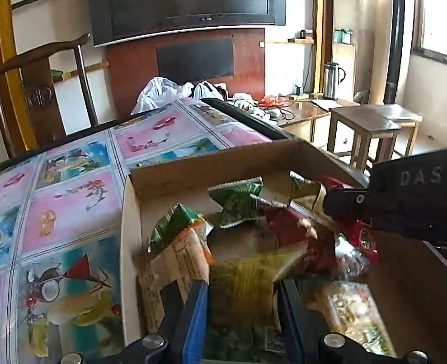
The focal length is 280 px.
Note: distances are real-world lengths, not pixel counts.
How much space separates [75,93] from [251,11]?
3.823 feet

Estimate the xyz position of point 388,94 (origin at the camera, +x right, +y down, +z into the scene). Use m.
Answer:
(1.602, -0.915, 2.319)

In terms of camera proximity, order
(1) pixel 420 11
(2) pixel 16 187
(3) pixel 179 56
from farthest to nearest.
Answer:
(1) pixel 420 11, (3) pixel 179 56, (2) pixel 16 187

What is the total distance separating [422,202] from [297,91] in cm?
222.2

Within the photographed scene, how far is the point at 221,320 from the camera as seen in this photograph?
100mm

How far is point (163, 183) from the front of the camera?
0.30 metres

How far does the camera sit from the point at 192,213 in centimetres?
22.1

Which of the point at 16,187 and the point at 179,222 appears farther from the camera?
the point at 16,187

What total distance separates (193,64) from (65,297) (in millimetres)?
1656

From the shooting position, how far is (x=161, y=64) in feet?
4.97

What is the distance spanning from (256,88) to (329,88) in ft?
2.10

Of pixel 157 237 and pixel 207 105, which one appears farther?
pixel 207 105

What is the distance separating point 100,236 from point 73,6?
1469 mm

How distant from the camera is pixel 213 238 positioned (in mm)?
236

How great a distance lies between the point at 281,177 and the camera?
318 mm

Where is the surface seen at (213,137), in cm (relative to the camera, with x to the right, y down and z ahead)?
(-1.6, -6.8, 42.4)

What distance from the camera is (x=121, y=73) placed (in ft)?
4.65

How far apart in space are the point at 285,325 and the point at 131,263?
140 mm

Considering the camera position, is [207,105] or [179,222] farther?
[207,105]

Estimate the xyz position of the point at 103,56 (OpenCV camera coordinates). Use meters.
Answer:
(-0.667, -0.711, 1.339)

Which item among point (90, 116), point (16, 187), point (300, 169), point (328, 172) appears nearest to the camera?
point (328, 172)

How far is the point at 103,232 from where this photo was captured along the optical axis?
0.26 meters

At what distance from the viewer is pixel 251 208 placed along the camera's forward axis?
0.23 m
